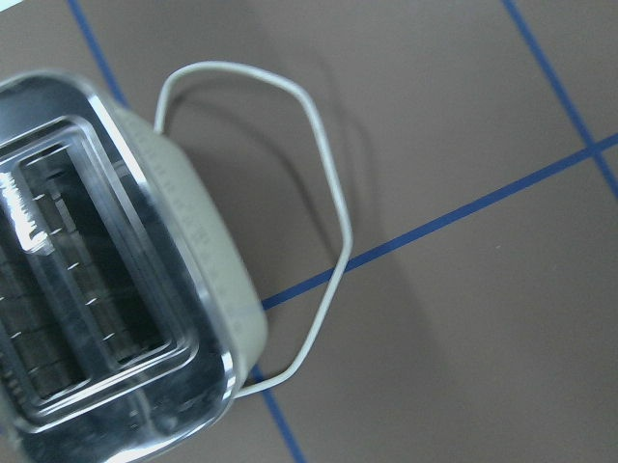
(1) How far back from the lens is the spot at (202, 44)?
1: 18 inches
2: 11 inches
Solution: 1
(2) How much more remote from the camera is the spot at (564, 377) than the spot at (64, 124)?
1: 6 inches
2: 4 inches
3: 2 inches
4: 3 inches
Solution: 1
(3) How far is the spot at (577, 219) from where the picture was taken?
1: 11 inches
2: 17 inches
3: 29 inches
4: 6 inches
Solution: 2
(4) So how far away from us is the spot at (323, 32) in this picture?
1: 29 inches
2: 46 inches
3: 18 inches
4: 74 inches
Solution: 3
(5) Say which is more distant from the camera: the spot at (123, 430) or the spot at (575, 78).
1: the spot at (575, 78)
2: the spot at (123, 430)
Solution: 1
